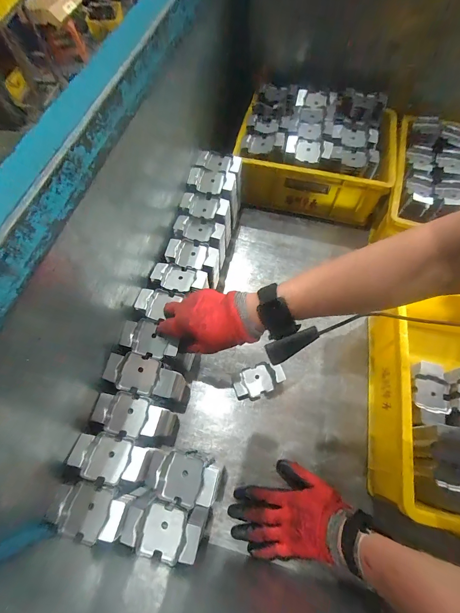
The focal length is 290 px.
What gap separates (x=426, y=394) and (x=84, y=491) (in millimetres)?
531

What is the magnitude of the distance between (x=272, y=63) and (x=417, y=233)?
2.296ft

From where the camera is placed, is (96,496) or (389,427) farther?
(389,427)

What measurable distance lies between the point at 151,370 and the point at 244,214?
449 mm

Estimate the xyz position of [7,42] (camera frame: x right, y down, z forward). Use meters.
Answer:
(-1.193, -1.420, 1.554)

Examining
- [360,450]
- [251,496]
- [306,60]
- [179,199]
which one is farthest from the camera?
[306,60]

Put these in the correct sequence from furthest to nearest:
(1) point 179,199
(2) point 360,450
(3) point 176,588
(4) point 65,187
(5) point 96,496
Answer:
(1) point 179,199 > (2) point 360,450 > (5) point 96,496 > (3) point 176,588 > (4) point 65,187

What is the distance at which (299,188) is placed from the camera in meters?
0.635

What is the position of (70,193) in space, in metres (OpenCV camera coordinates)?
(-0.125, -0.089, 0.227)

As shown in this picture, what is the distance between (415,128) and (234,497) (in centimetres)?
82.1

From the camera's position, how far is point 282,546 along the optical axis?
0.410 meters

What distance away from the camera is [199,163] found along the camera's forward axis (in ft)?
1.932

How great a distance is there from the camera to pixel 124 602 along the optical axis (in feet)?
0.829

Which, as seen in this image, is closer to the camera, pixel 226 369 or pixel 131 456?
pixel 131 456

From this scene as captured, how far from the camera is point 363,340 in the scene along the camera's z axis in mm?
553

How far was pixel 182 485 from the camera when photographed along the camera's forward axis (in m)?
0.362

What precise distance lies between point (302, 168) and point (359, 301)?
37.9 centimetres

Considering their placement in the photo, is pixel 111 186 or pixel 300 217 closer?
pixel 111 186

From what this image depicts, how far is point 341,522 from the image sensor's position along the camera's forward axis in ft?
1.320

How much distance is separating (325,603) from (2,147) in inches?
102.22

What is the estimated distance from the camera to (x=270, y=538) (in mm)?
412

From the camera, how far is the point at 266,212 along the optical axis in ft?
2.300

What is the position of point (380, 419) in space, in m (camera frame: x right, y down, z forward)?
(0.245, 0.185, 0.469)
